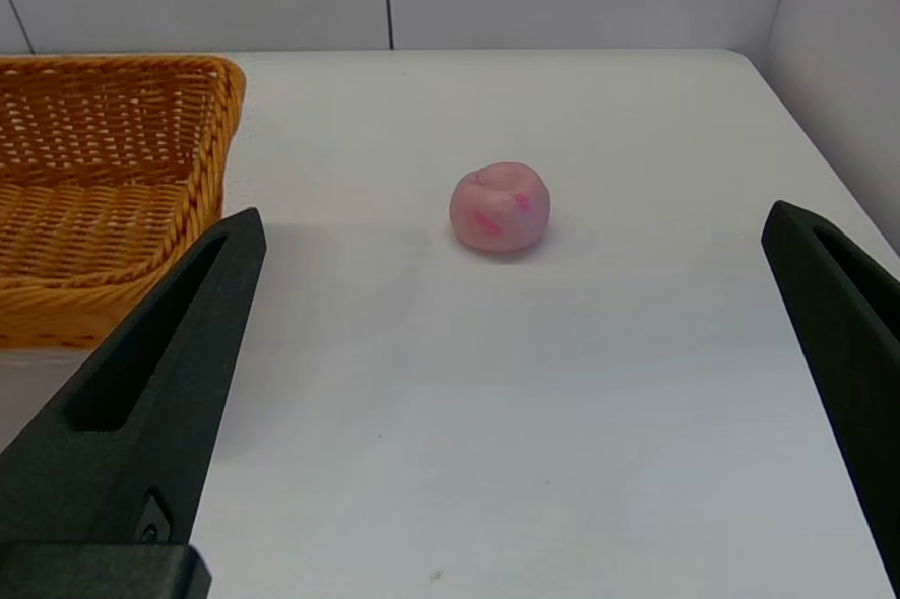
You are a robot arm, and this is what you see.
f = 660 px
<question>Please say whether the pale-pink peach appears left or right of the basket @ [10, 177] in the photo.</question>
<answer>right</answer>
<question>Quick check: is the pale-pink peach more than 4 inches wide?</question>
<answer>no</answer>
